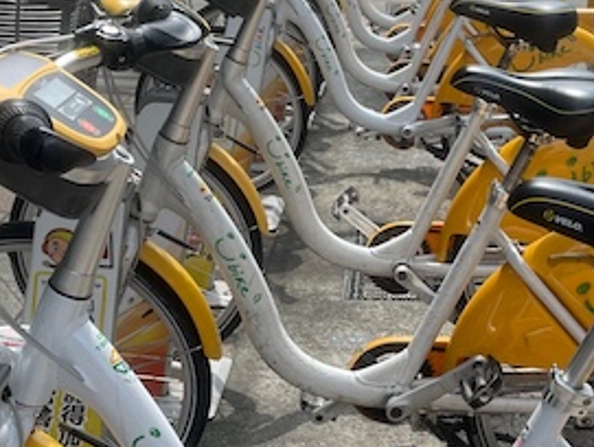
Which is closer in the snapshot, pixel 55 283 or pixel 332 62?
pixel 55 283

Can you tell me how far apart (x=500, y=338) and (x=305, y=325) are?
5.19ft

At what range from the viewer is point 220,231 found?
124 inches

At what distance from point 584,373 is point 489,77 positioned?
4.13 feet

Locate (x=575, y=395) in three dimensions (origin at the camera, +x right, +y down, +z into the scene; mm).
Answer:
(442, 273, 1969)

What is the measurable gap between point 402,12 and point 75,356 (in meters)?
7.65

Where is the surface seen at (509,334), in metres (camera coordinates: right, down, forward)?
(0.57, 0.30, 3.34)

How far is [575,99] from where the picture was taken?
119 inches

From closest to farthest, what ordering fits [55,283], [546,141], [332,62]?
[55,283] → [546,141] → [332,62]

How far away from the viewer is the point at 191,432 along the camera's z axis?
3408mm

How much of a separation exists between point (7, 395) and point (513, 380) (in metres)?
1.70

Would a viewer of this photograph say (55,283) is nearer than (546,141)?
Yes

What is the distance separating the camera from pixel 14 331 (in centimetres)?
228

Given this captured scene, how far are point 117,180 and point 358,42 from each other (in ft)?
18.3

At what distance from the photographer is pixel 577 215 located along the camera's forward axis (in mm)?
1992

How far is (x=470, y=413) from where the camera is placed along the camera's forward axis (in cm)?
342

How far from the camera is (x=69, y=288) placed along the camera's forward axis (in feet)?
6.67

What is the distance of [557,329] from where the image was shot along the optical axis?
3.33 metres

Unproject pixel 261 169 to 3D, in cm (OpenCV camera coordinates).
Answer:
(-14, -21, 505)

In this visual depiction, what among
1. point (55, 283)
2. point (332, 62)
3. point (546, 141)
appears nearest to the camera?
point (55, 283)

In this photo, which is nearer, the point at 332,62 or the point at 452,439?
the point at 452,439

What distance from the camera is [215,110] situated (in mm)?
3745

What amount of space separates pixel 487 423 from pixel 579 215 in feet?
5.10
